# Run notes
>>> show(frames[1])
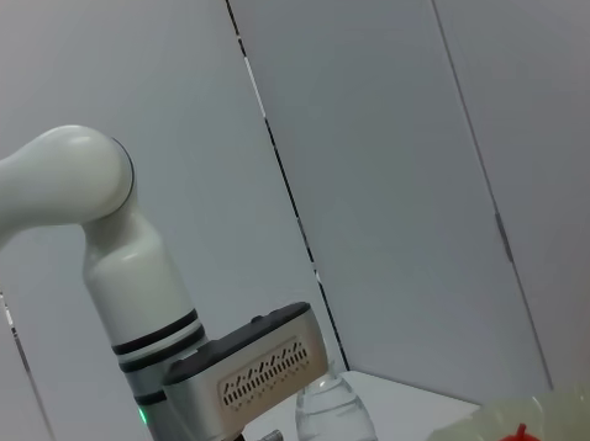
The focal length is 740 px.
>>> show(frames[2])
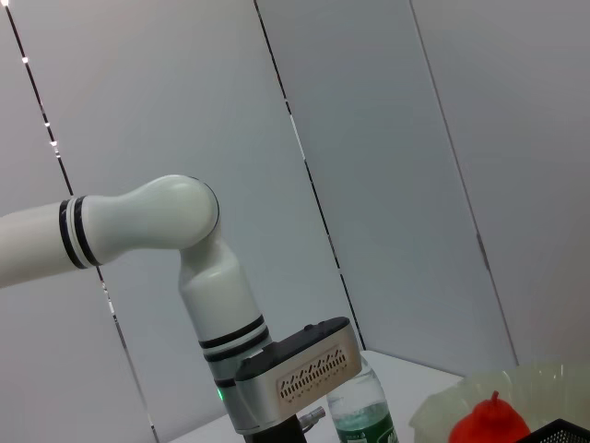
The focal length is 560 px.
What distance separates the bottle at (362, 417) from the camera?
Roughly 57.1 cm from the viewpoint.

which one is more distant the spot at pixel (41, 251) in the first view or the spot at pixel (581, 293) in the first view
The spot at pixel (41, 251) in the first view, I'd say.

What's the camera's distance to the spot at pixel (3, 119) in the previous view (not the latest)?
About 90.3 cm from the camera.

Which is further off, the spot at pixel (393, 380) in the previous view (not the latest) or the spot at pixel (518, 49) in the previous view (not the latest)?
The spot at pixel (393, 380) in the previous view (not the latest), I'd say.

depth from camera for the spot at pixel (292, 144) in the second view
I'd estimate 104.4 cm.

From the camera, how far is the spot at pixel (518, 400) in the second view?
About 64.3 cm.

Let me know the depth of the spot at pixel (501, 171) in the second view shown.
I'd estimate 62.6 cm.

